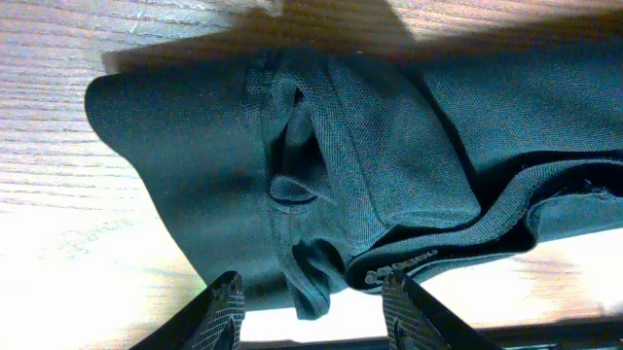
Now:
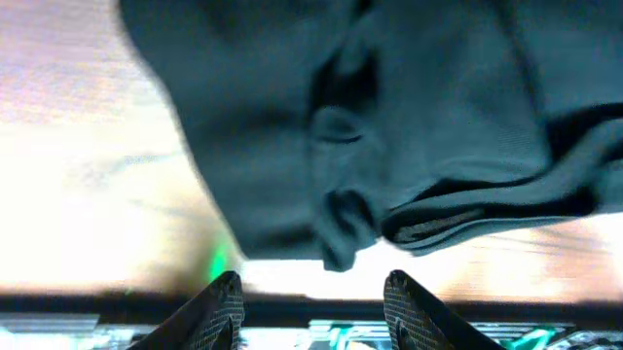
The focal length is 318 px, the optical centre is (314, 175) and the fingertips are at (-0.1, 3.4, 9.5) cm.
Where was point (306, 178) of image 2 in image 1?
[271, 234]
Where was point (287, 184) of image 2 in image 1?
[255, 240]
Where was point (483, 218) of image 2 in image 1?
[437, 259]
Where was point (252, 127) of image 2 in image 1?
[218, 193]
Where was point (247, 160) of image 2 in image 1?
[216, 221]
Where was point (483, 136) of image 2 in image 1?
[420, 191]
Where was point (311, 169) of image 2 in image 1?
[274, 227]
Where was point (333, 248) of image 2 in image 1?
[307, 294]
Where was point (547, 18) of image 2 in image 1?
[459, 90]
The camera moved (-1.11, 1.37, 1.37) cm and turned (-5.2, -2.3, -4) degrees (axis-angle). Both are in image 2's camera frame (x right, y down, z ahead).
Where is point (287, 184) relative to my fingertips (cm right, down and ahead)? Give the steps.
Same point in image 1: (255, 240)
Lens distortion: small
With the camera's turn undone = (255, 240) rotated by (5.2, 2.3, 4) degrees = (266, 206)
Shift in y = 206 - 184 = 22 px
Pixels from centre = 206 - 175 = 31 px
Depth = (focal length * move down - pixels from centre * move ahead) / shift = (318 * 1.37 - 31 * 1.37) / 22 = (435.66 - 42.47) / 22 = 393.19 / 22 = 17.9 cm
Right of the camera = (x - centre x) * depth / focal length = (287 - 314) * 17.9 / 318 = -1.5 cm
Down from the camera = (y - centre y) * depth / focal length = (184 - 175) * 17.9 / 318 = 0.5 cm
Offset = (right, down, depth) - fingertips = (-1.5, 0.5, 17.9) - (-0.1, 3.4, 9.5) = (-1.4, -2.9, 8.4) cm
Is that point where the fingertips would close? no
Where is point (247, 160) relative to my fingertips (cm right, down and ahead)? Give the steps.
Same point in image 1: (216, 221)
Lens distortion: small
With the camera's turn undone = (216, 221) rotated by (5.2, 2.3, 4) degrees = (229, 185)
Shift in y = 185 - 160 = 25 px
Pixels from centre = 185 - 175 = 10 px
Depth = (focal length * move down - pixels from centre * move ahead) / shift = (318 * 1.37 - 10 * 1.37) / 25 = (435.66 - 13.7) / 25 = 421.96 / 25 = 16.9 cm
Right of the camera = (x - centre x) * depth / focal length = (247 - 314) * 16.9 / 318 = -3.6 cm
Down from the camera = (y - centre y) * depth / focal length = (160 - 175) * 16.9 / 318 = -0.8 cm
Offset = (right, down, depth) - fingertips = (-3.6, -0.8, 16.9) - (-0.1, 3.4, 9.5) = (-3.5, -4.2, 7.4) cm
Is that point where the fingertips would close? no
